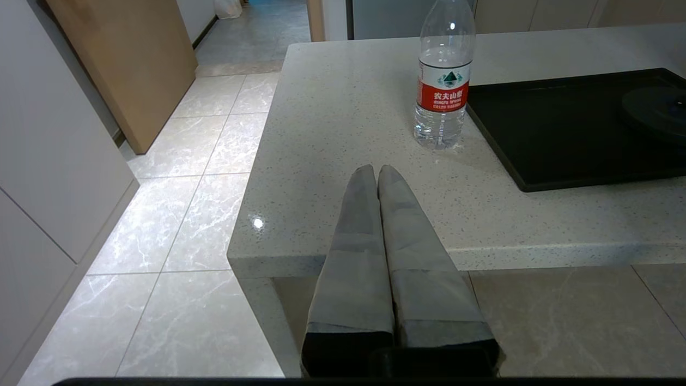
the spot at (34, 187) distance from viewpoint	125.5 cm
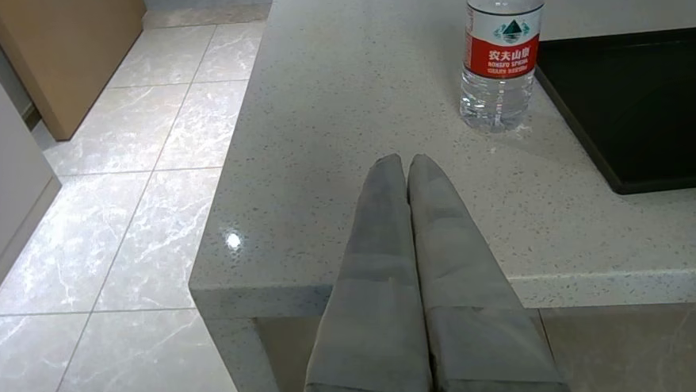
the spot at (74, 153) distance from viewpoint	203.2 cm
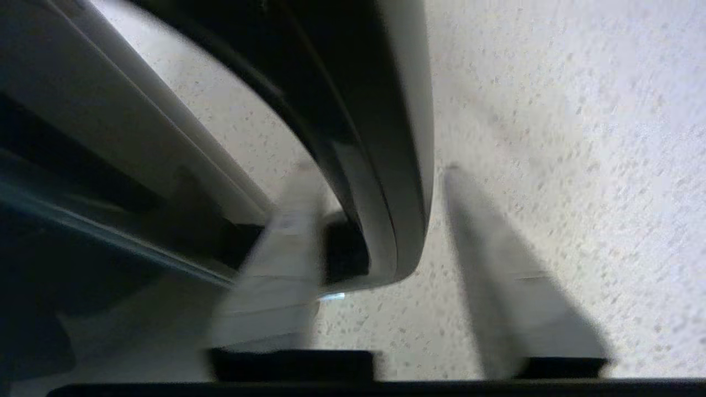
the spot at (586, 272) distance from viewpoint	18.9 cm
